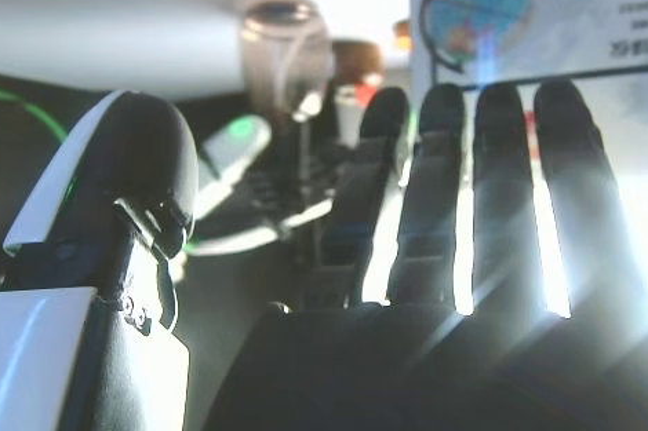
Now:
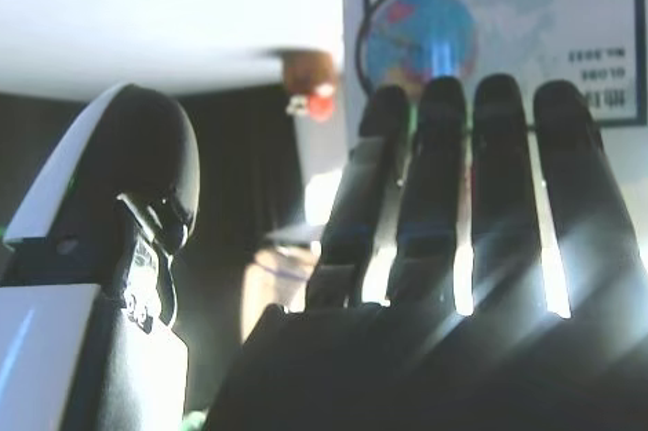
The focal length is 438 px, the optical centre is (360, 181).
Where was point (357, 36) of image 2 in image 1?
[422, 1]
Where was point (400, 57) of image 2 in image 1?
[462, 16]
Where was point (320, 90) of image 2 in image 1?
[368, 79]
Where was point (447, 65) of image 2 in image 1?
[505, 21]
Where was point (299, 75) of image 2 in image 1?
[349, 65]
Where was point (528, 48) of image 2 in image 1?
[581, 4]
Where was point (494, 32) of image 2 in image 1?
out of view
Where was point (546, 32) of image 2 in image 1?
out of view
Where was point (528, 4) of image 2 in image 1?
out of view
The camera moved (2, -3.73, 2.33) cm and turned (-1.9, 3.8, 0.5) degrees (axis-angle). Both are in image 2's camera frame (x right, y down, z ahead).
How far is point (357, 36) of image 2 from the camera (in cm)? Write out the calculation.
Match in image 1: (422, 1)
Lens distortion: small
Corrected for the turn = (422, 1) rotated by (1.9, -3.8, -0.5) degrees = (392, -15)
Disparity in y = -15 - 36 = -51 px
Pixels from centre = -15 - 181 = -196 px
Depth = (focal length * move down - pixels from centre * move ahead) / disparity = (438 * (-3.73) - (-196) * 2.33) / (-51) = (-1633.74 - (-456.68)) / (-51) = -1177.06 / (-51) = 23.1 cm
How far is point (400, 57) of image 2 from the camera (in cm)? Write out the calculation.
Match in image 1: (462, 16)
Lens distortion: small
Corrected for the turn = (462, 16) rotated by (1.9, -3.8, -0.5) degrees = (431, 1)
Disparity in y = 1 - 57 = -56 px
Pixels from centre = 1 - 181 = -180 px
Depth = (focal length * move down - pixels from centre * move ahead) / disparity = (438 * (-3.73) - (-180) * 2.33) / (-56) = (-1633.74 - (-419.4)) / (-56) = -1214.34 / (-56) = 21.7 cm
